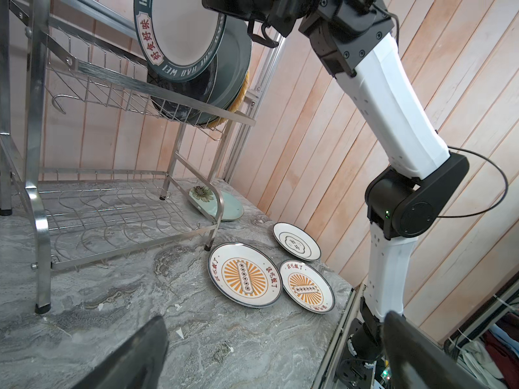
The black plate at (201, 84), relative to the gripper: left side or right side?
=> left
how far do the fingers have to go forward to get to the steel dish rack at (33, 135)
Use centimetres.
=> 21.1
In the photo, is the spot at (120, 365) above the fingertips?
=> no
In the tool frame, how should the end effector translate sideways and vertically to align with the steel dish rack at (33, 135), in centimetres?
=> 28.8 left, 3.6 up
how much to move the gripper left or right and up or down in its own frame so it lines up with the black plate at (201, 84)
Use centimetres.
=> 12.2 left, 8.6 up
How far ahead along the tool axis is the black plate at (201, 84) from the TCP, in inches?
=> 14.5
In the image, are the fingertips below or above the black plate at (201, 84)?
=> below
